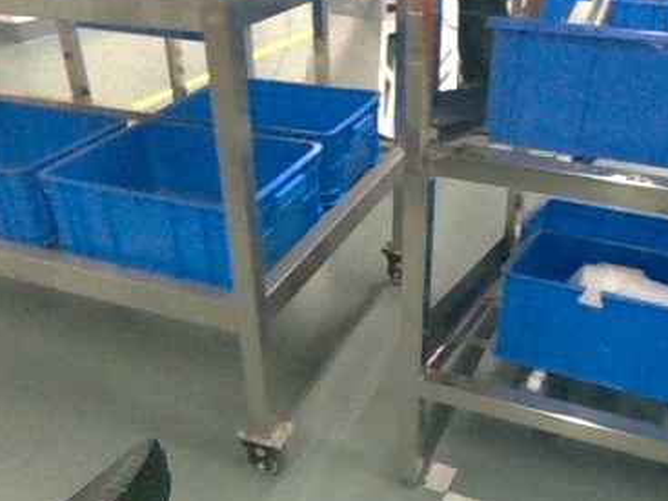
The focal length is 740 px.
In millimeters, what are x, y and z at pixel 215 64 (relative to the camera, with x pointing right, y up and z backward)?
(-162, 259, -1064)

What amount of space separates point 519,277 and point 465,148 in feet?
0.943

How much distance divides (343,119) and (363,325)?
0.517m

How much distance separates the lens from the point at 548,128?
103.0cm

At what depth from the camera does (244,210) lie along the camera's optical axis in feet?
3.842

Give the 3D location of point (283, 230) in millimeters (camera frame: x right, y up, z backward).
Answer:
(-91, 36, -1382)

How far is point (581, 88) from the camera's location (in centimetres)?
98.9

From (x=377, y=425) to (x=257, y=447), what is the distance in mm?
279

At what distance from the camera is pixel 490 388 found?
122.5cm

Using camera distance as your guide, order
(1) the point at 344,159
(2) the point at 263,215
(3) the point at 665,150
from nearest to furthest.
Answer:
1. (3) the point at 665,150
2. (2) the point at 263,215
3. (1) the point at 344,159

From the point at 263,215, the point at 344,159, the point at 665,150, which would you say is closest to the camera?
the point at 665,150

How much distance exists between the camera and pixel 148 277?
4.489 ft

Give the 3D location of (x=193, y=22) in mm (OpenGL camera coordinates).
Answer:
(-189, 311, -1047)

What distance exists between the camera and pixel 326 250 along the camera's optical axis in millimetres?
1489

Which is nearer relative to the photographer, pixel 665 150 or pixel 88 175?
pixel 665 150

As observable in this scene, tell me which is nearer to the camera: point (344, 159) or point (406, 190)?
point (406, 190)

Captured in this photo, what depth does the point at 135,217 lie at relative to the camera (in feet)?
4.399

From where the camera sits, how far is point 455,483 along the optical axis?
139.6 centimetres

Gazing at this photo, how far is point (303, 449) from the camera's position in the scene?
4.943 ft

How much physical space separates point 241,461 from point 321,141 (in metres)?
0.669

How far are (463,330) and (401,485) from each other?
0.332 metres

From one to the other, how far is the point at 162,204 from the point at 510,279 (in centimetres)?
60.6
